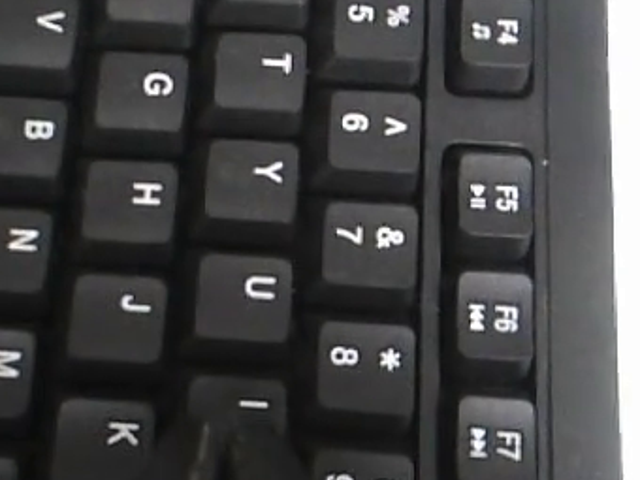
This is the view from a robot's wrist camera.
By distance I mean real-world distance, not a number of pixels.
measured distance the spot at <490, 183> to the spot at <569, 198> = 14 mm.
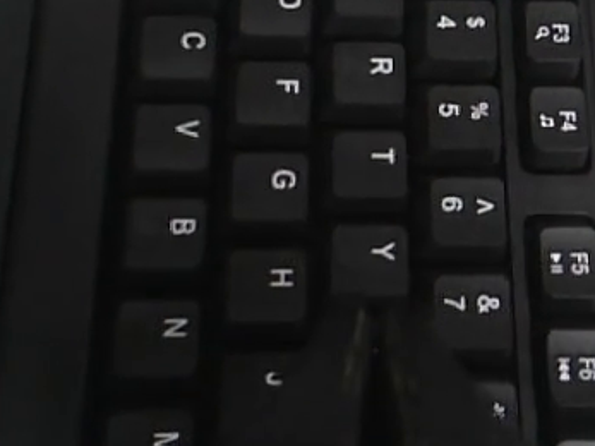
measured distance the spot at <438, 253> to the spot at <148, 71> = 68 mm.
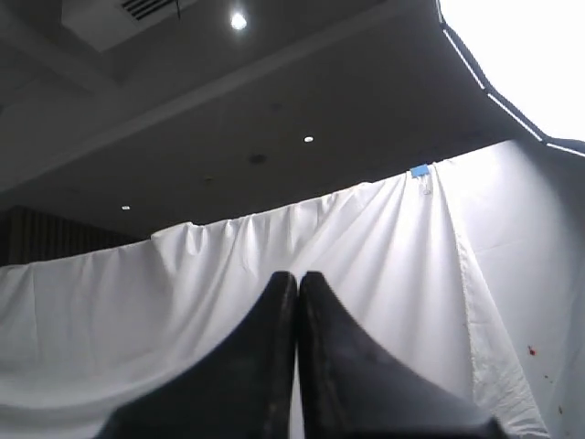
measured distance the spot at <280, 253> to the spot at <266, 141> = 2513 mm.
